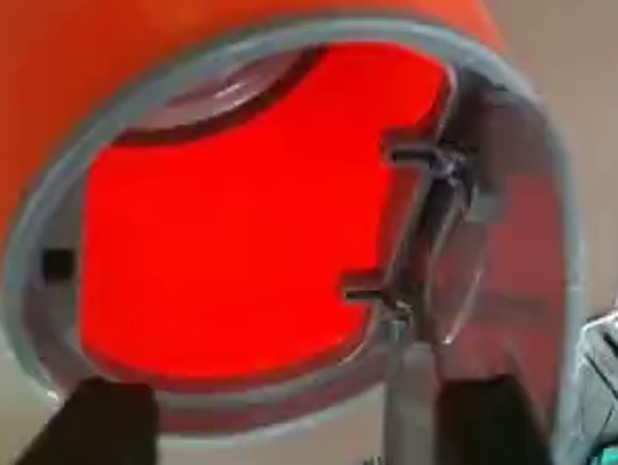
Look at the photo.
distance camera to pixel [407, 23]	0.19 m
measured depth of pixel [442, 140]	0.24 m
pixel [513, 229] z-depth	0.21 m
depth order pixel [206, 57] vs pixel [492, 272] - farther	Pixel [492, 272]
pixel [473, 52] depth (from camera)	0.20 m
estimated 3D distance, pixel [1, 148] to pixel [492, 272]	0.13 m
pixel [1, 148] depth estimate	0.21 m
